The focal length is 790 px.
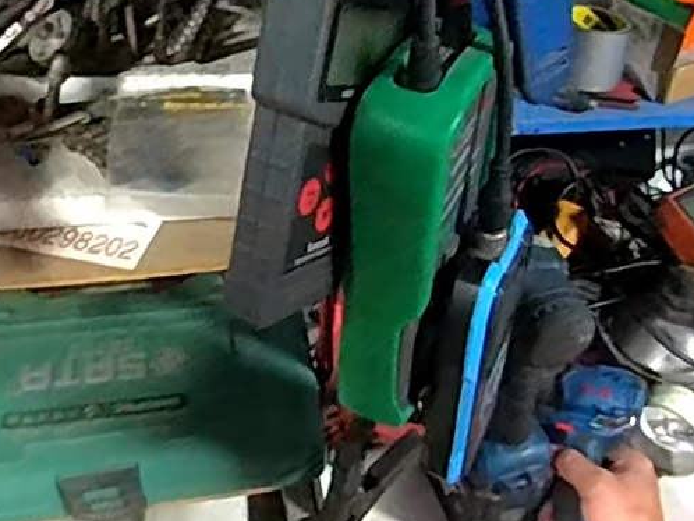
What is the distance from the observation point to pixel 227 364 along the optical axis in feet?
1.826

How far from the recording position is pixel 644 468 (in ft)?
2.131

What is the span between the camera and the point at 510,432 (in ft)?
1.937

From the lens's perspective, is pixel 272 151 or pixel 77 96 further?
pixel 77 96

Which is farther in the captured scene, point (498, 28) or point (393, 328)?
point (393, 328)

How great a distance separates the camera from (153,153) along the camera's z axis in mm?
405

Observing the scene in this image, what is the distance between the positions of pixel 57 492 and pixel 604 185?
0.740 meters

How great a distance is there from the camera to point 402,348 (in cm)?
36.1

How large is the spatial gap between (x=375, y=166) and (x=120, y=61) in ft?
0.681

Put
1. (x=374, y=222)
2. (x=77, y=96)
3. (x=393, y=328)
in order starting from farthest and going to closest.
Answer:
(x=77, y=96) > (x=393, y=328) > (x=374, y=222)

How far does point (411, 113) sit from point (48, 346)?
0.389m

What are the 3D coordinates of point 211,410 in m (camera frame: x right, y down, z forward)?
(-0.089, 0.100, 0.536)

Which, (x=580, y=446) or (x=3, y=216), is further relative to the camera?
(x=580, y=446)

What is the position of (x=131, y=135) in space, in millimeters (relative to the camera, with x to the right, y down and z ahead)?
(-107, -63, 413)

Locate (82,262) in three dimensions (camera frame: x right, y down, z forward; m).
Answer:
(-0.123, 0.001, 0.385)

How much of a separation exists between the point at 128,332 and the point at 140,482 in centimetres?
11.6

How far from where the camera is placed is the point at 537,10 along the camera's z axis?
1.091 ft

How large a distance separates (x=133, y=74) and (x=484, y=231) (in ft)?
0.716

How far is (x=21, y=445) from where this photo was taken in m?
0.513

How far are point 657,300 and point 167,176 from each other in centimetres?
54.6

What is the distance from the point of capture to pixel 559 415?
0.690m

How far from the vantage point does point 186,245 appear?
0.399 metres

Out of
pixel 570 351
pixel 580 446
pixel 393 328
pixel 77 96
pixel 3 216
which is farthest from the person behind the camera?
pixel 580 446
